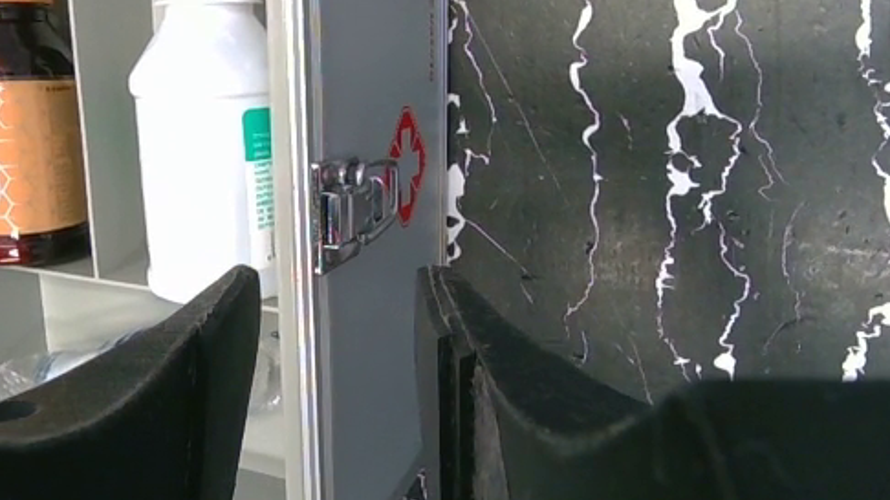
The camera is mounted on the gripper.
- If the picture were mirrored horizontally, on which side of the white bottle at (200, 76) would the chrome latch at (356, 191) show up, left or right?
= left
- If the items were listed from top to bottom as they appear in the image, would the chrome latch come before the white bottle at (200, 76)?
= no
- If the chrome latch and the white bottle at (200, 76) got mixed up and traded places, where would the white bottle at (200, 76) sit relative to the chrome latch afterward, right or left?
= right
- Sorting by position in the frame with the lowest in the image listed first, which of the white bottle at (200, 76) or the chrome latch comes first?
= the chrome latch
